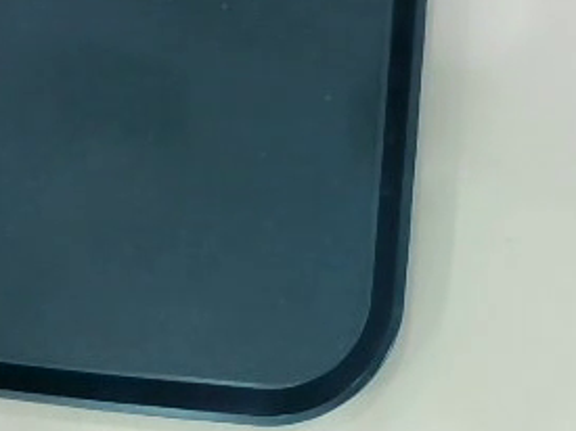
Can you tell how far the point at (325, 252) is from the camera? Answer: Maybe 13.2 in.
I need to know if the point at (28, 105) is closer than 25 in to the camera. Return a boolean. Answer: true
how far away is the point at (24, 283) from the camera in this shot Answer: About 13.7 in.
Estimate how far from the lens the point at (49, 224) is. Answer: Depth: 13.6 in.
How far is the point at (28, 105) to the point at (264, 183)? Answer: About 4.7 in apart.
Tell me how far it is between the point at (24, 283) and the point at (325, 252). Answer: Straight line: 5.7 in.
